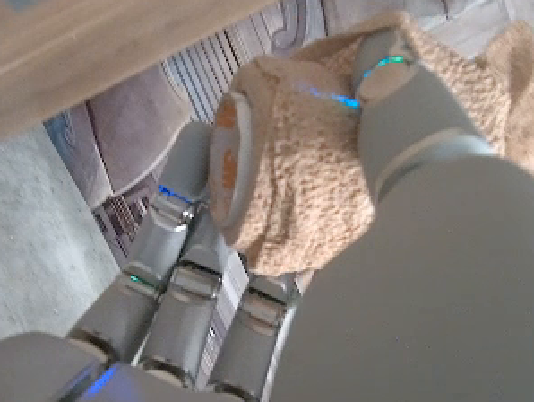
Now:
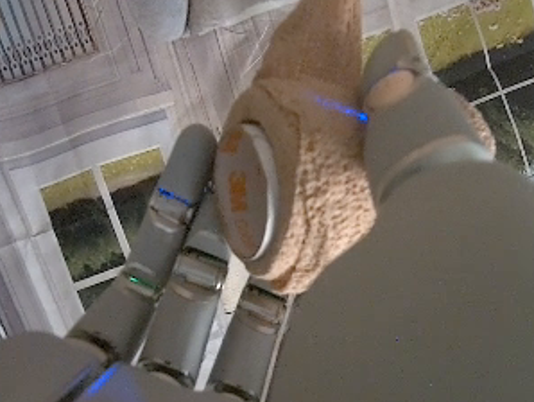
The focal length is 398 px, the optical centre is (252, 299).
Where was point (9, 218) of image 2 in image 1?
hidden
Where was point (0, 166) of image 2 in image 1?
hidden
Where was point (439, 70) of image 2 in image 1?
out of view
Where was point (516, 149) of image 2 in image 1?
out of view
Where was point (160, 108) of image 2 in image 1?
hidden
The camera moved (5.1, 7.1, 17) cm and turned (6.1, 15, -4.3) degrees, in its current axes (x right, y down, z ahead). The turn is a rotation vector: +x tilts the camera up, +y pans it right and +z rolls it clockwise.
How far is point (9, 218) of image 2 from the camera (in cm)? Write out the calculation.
In image 1: hidden, so can't triangulate
Depth ≈ 51.4 cm
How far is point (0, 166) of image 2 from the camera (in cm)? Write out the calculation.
In image 1: hidden, so can't triangulate
Depth ≈ 50.5 cm
